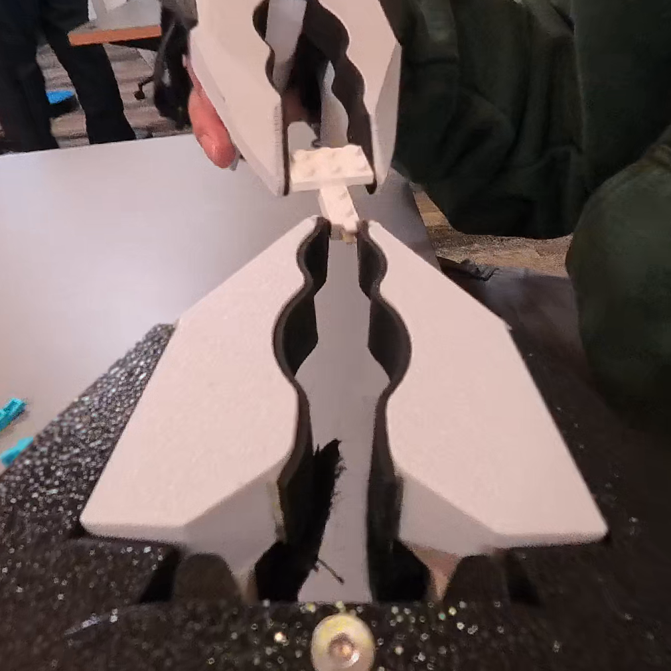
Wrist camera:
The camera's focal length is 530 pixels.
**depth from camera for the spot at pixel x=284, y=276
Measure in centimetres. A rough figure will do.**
11cm

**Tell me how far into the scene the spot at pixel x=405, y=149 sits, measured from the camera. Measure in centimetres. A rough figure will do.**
32cm

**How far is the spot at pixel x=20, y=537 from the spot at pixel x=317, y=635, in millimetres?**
37mm

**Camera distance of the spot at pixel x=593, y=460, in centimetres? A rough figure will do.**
7cm

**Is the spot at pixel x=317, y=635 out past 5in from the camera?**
nope

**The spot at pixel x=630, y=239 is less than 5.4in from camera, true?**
nope

